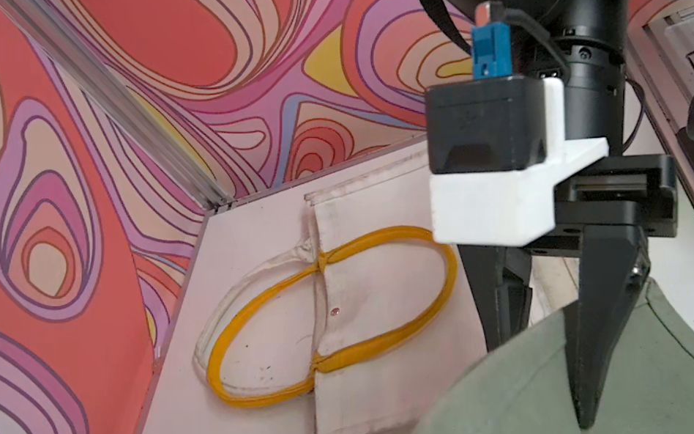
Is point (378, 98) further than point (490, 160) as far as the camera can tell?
Yes

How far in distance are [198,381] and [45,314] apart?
200 millimetres

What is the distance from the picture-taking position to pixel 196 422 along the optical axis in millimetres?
652

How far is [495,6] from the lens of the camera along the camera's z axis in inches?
6.84

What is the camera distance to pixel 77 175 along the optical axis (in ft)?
2.489

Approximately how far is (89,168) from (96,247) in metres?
0.113

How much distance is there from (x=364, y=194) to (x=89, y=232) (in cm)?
39.7

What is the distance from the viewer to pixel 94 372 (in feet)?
2.289

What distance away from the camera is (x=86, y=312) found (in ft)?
2.337

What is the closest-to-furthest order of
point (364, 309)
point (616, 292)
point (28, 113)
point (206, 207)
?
point (616, 292) < point (364, 309) < point (28, 113) < point (206, 207)

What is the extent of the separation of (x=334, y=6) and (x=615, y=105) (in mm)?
547

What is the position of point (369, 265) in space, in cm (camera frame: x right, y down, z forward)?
(3.1, 5.5, 60.8)

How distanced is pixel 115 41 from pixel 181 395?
19.14 inches

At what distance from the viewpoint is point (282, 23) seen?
2.348ft

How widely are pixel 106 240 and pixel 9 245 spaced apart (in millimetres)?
131

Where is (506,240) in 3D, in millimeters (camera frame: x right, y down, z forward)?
(50, 7, 146)

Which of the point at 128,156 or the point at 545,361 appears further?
the point at 128,156

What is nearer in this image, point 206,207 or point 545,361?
point 545,361

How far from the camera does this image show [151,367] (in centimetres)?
77.3

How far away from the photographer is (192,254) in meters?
0.903

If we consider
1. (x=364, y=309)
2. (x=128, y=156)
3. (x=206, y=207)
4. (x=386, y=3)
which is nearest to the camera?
(x=364, y=309)

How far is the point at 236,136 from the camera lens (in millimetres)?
882

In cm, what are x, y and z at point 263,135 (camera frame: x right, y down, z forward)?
(-13.7, -13.1, 87.2)
